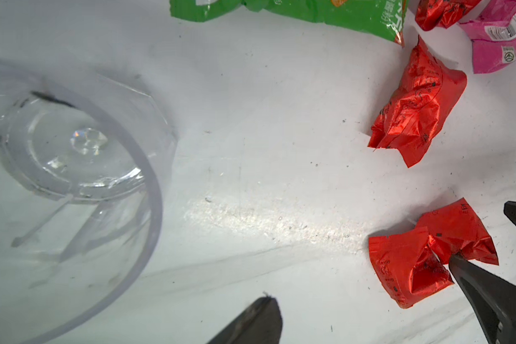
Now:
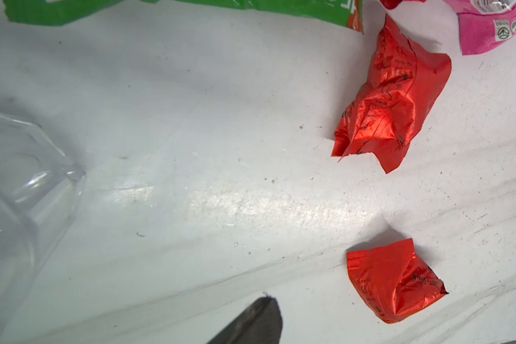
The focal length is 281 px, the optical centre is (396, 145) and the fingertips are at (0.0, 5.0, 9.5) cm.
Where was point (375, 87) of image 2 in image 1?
[408, 91]
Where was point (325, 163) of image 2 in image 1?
[359, 154]
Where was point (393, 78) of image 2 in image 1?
[424, 84]
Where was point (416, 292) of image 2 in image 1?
[429, 275]
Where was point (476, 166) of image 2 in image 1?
[480, 171]
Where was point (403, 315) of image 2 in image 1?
[417, 296]
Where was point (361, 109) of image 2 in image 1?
[397, 107]
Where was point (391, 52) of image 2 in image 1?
[423, 64]
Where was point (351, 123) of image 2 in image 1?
[387, 119]
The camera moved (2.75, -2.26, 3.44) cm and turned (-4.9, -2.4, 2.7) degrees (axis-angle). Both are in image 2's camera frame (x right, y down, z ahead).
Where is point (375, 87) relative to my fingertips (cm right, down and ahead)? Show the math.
Same point in image 1: (408, 91)
Lens distortion: small
With the camera's turn undone = (408, 91) rotated by (4.9, 2.4, -2.7) degrees = (417, 65)
Disparity in x = 417 − 375 = 42 px
Pixels from centre = 417 − 396 = 21 px
Depth = (focal length × move right − pixels from centre × move ahead) ÷ disparity = (281 × 2.75 − 21 × 3.44) ÷ 42 = (772.75 − 72.24) ÷ 42 = 700.51 ÷ 42 = 16.7 cm
Right of the camera ≈ -1.3 cm
Down from the camera ≈ -3.2 cm
From the fingertips = (right, down, depth) − fingertips = (-1.3, -3.2, 16.7) − (0.0, 5.0, 9.5) = (-1.3, -8.2, 7.2) cm
Between the fingers? no
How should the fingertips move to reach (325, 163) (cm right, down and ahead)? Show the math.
Same point in image 1: (359, 154)
Lens distortion: small
With the camera's turn undone = (359, 154) rotated by (4.9, 2.4, -2.7) degrees = (371, 131)
Disparity in x = 371 − 325 = 46 px
Pixels from centre = 371 − 396 = -25 px
Depth = (focal length × move right − pixels from centre × move ahead) ÷ disparity = (281 × 2.75 − (-25) × 3.44) ÷ 46 = (772.75 − (-86)) ÷ 46 = 858.75 ÷ 46 = 18.7 cm
Right of the camera = (x − centre x) × depth ÷ focal length = (325 − 396) × 18.7 ÷ 281 = -4.7 cm
Down from the camera = (y − centre y) × depth ÷ focal length = (163 − 145) × 18.7 ÷ 281 = 1.2 cm
From the fingertips = (right, down, depth) − fingertips = (-4.7, 1.2, 18.7) − (0.0, 5.0, 9.5) = (-4.7, -3.8, 9.2) cm
Between the fingers? no
